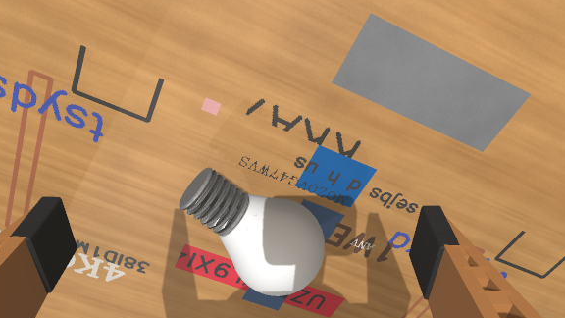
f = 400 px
According to the wrist camera, the bulb sits relative to the claw's center line at 5.8 centimeters down.
